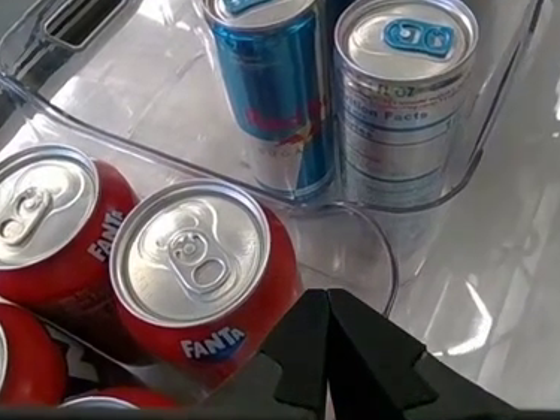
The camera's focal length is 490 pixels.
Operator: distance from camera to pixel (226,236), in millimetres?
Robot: Roughly 168 millimetres from the viewpoint.
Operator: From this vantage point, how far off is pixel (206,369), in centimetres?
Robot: Pixel (206,369) sits about 16.5 centimetres away.
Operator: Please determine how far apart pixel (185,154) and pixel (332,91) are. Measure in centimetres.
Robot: It comes to 14.0 centimetres.
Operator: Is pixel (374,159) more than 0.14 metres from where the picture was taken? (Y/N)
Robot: Y.
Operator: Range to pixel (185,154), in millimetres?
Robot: I'd say 356 millimetres.
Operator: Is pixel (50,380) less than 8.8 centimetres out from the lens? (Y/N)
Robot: N.
